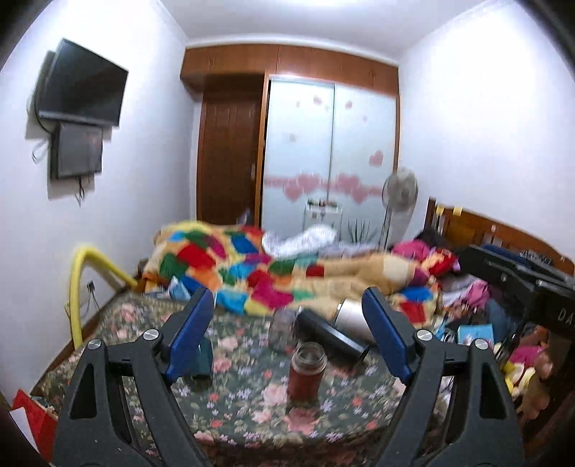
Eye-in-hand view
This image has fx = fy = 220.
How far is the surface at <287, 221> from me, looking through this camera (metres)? Relative to the camera, the surface at <287, 221> sits at a depth of 2.41 m.
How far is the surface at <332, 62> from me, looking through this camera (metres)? Relative to the camera, the surface at <332, 62> sits at a depth of 1.90 m.
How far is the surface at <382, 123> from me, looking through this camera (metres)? Relative to the camera, the surface at <382, 123> sits at a depth of 2.13 m.
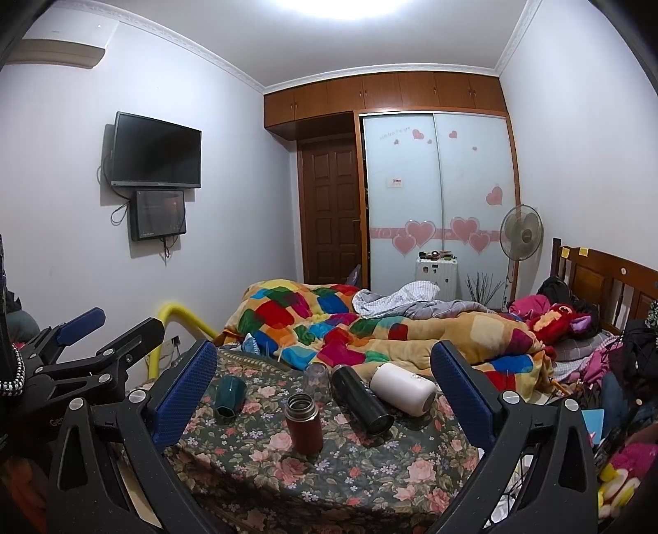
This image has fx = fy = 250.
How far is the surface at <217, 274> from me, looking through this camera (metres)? Relative to the camera, the surface at <217, 274> sits at a depth of 1.92 m.
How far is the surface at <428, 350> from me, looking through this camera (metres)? Relative to the camera, the surface at <428, 350> sits at a depth of 0.78 m.
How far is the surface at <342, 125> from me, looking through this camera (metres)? Relative to the camera, the surface at <342, 125> sits at a depth of 2.48 m.
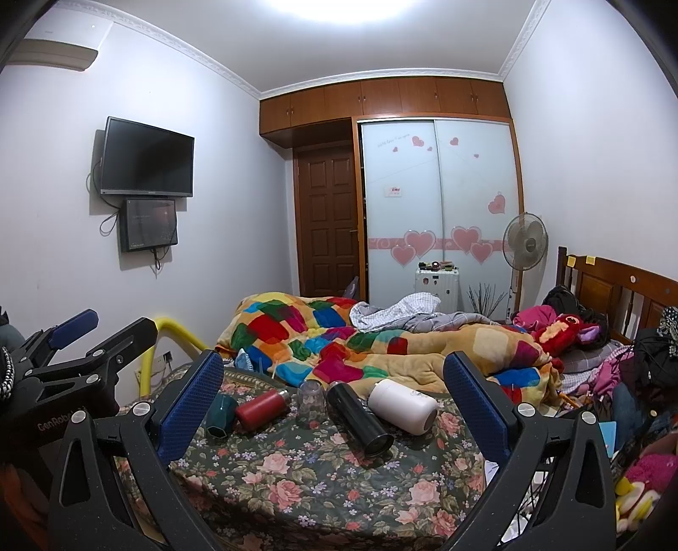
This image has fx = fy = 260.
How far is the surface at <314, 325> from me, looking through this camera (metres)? Relative to the camera, the surface at <314, 325> sits at a depth of 1.24 m.
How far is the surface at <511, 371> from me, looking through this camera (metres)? Relative to the camera, the surface at <511, 371> sits at a depth of 0.67 m.
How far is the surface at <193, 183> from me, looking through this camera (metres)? Relative to the camera, the surface at <193, 183> sits at a depth of 1.62 m.
